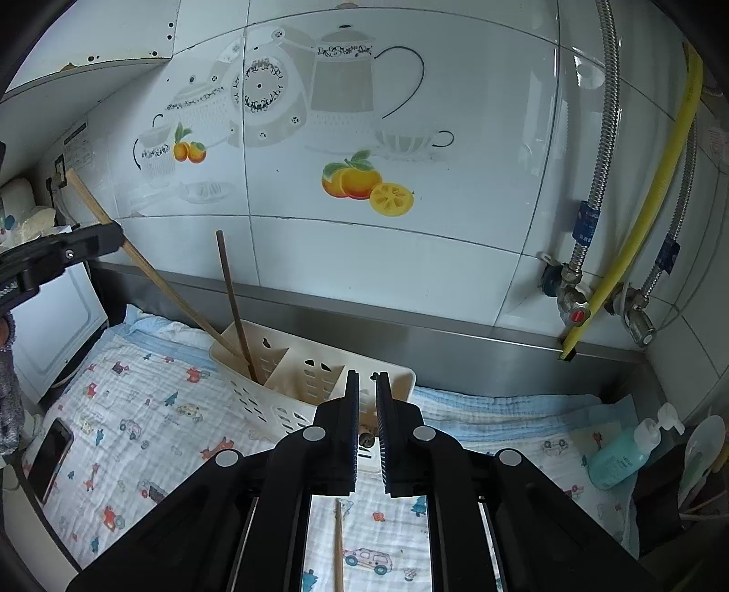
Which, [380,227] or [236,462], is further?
[380,227]

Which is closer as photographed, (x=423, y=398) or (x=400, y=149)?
(x=400, y=149)

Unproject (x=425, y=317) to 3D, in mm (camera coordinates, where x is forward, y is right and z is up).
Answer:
(352, 79, -9)

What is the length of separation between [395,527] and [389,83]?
0.456 metres

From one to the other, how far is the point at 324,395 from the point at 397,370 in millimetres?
105

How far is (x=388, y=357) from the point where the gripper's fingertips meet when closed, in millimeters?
251

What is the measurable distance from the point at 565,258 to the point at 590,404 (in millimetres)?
275

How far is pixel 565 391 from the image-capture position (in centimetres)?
35.2

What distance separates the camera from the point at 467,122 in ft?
0.688

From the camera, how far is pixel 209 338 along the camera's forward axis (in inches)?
16.06

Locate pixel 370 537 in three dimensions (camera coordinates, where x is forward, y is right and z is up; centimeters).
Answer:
(22.9, 0.7, -24.6)

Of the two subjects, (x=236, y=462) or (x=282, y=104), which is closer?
(x=236, y=462)

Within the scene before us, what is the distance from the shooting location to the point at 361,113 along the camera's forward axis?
22.5cm

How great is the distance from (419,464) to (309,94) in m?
0.310

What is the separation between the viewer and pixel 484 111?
19.8 cm

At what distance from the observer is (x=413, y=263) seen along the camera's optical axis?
1.040 feet

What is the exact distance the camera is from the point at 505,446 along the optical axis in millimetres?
316

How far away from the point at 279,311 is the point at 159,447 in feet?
0.881

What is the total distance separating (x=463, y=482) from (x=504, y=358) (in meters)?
0.325

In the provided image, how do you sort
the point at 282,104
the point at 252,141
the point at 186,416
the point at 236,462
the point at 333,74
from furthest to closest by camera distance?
the point at 186,416, the point at 252,141, the point at 282,104, the point at 333,74, the point at 236,462

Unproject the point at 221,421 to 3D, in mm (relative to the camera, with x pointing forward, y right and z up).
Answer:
(327, -195, -154)

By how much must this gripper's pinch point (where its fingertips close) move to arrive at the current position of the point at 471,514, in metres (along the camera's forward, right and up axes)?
(-0.082, 0.023, -0.009)

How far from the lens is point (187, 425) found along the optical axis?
31.2cm

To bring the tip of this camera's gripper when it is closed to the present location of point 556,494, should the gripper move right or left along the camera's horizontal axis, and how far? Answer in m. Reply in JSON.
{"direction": "right", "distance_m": 0.048}

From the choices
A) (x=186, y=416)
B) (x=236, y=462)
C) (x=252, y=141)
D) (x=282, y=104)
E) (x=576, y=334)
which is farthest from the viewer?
(x=186, y=416)

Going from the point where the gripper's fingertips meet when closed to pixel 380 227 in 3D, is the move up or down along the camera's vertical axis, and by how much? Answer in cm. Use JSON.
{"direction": "up", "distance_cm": 12.8}

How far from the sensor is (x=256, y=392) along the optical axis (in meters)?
0.235
